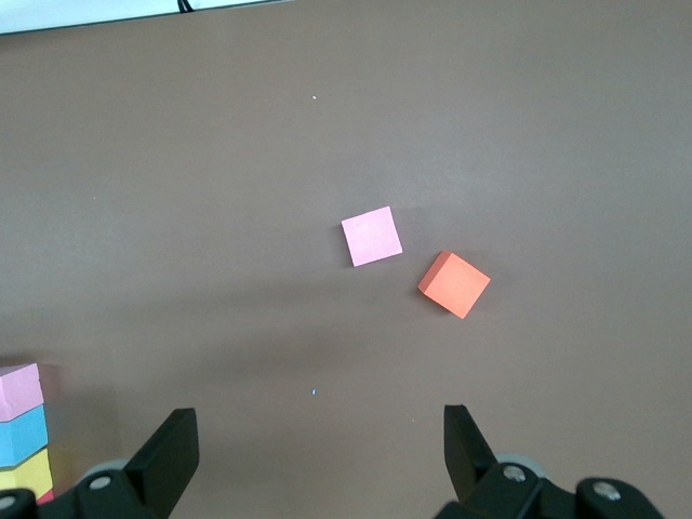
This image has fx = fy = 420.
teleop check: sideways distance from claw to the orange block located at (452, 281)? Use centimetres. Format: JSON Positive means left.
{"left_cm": -14.3}
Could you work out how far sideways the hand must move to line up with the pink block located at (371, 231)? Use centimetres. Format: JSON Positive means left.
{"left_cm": -4.2}
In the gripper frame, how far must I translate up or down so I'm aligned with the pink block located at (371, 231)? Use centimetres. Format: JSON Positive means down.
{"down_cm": -5.4}
